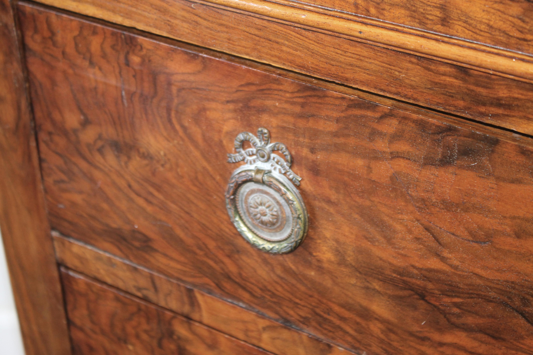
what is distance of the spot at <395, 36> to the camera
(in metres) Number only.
0.435
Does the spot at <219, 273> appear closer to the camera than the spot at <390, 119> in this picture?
no
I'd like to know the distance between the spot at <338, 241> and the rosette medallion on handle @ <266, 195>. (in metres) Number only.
0.055
